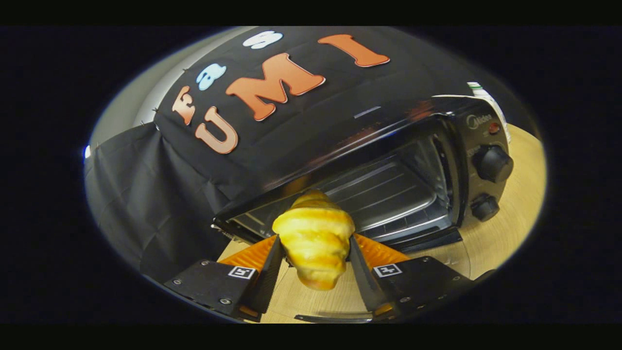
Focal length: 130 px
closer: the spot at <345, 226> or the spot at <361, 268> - the spot at <361, 268>
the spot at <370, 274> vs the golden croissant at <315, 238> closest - the spot at <370, 274>
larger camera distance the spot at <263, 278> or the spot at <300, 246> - the spot at <300, 246>
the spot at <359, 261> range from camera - 8.1 cm
